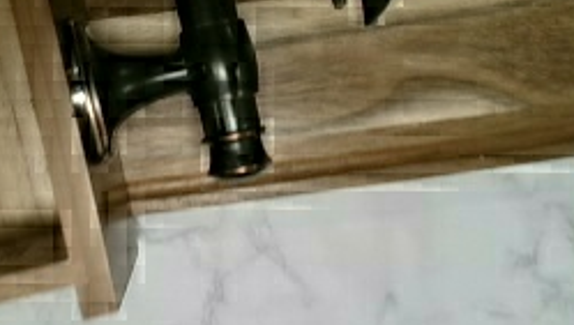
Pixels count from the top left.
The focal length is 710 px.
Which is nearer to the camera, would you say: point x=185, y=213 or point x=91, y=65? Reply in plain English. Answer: Should be point x=91, y=65.
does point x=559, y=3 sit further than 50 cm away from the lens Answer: no
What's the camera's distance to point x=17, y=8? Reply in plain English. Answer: Roughly 22 cm from the viewpoint.
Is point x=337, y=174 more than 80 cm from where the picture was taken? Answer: no
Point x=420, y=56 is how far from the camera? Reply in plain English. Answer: Point x=420, y=56 sits about 33 cm away.
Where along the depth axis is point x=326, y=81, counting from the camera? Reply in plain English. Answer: It's roughly 33 cm from the lens.
